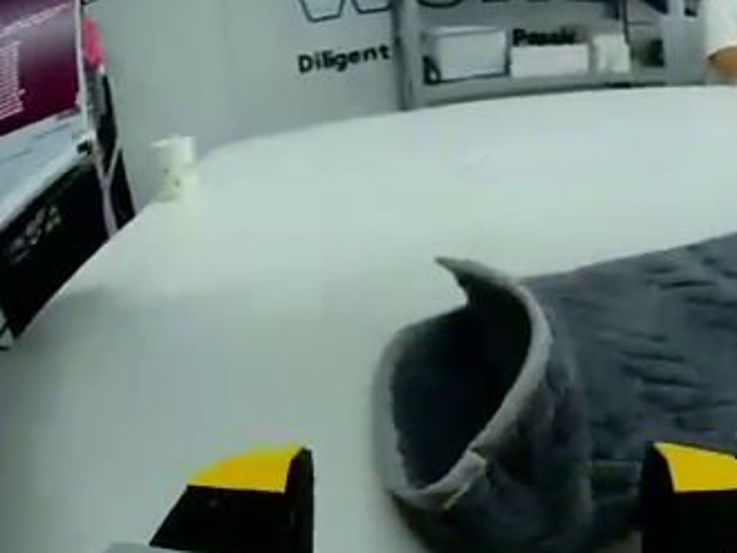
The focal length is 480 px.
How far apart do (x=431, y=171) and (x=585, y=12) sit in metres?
2.806

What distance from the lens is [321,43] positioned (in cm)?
248.9

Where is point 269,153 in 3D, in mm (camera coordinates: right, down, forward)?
(-192, -226, 866)

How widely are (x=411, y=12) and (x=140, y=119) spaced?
1625mm

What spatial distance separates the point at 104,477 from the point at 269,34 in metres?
2.691

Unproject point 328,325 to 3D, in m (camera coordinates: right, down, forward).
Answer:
(-0.024, 0.029, 0.279)

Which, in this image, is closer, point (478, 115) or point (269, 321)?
point (269, 321)

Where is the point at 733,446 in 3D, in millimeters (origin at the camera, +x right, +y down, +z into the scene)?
(122, 63, 121)

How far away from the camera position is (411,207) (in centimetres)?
44.2

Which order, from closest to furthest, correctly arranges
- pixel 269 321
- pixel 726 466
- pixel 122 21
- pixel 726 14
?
pixel 726 466
pixel 269 321
pixel 726 14
pixel 122 21

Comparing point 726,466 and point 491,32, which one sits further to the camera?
point 491,32

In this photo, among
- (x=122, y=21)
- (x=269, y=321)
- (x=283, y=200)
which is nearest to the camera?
(x=269, y=321)

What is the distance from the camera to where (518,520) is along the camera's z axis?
12.2 cm

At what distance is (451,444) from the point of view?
0.162 metres

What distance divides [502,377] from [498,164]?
39.5cm

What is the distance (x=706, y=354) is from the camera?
16.4cm

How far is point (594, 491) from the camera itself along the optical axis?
12.7 centimetres

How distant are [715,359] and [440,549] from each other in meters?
0.136

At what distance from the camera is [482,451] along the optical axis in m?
0.125

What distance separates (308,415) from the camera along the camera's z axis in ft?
0.696

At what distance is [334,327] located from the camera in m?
0.275

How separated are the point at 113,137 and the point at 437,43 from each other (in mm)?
1834
